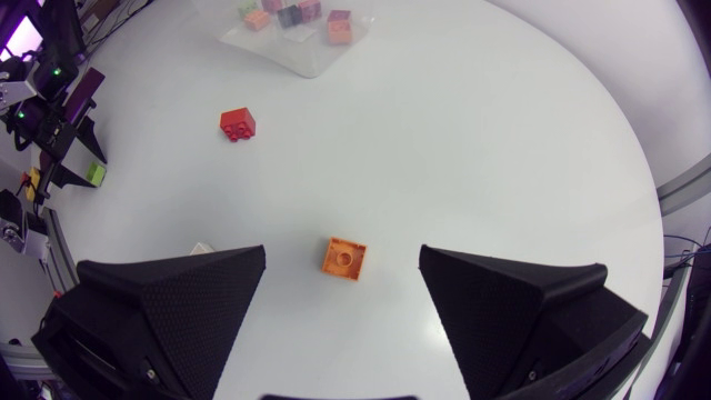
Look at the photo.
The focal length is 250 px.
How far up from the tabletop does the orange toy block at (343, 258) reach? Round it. Around 2 cm
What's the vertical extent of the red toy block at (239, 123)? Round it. Around 3 cm
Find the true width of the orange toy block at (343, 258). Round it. Around 3 cm
